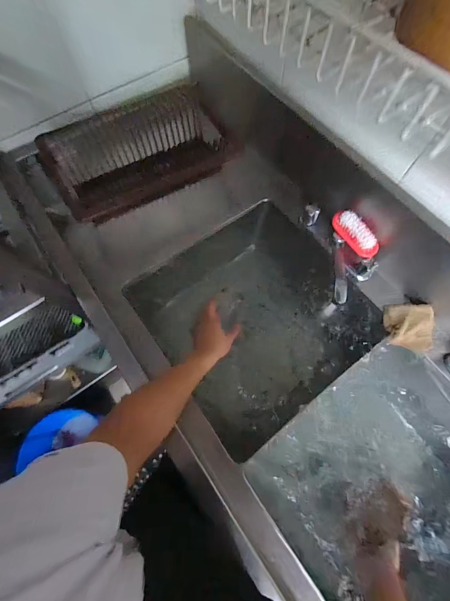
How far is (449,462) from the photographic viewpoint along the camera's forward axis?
24.73 inches

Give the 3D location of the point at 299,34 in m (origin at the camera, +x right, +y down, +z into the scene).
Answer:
(0.163, -0.579, 0.572)

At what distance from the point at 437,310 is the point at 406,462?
37.3 centimetres

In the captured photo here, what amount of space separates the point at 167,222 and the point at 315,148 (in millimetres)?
485

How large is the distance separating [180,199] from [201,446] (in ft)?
2.300

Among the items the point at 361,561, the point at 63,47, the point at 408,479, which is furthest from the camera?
the point at 63,47

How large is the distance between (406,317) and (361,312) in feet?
0.339

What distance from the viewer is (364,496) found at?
0.573 meters

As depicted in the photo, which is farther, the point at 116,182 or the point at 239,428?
the point at 116,182

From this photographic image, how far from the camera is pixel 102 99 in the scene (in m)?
0.835

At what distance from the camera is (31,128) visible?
2.496 ft

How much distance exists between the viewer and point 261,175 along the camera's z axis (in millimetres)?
828

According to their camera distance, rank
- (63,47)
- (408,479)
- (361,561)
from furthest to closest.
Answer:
(63,47), (408,479), (361,561)

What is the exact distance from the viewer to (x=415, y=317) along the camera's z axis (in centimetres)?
63.9

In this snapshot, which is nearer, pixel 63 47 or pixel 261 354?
pixel 261 354

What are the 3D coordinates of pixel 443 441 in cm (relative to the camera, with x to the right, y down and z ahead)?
(53.0, 34.2, 63.8)

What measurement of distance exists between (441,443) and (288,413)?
1.280ft

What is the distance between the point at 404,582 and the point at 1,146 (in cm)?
141.5

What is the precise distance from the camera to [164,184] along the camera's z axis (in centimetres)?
82.6

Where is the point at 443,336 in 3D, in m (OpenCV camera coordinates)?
(0.546, 0.089, 0.659)

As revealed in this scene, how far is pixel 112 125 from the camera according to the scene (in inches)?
30.13

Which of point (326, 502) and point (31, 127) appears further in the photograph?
point (31, 127)

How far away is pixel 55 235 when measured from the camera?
68.2 cm
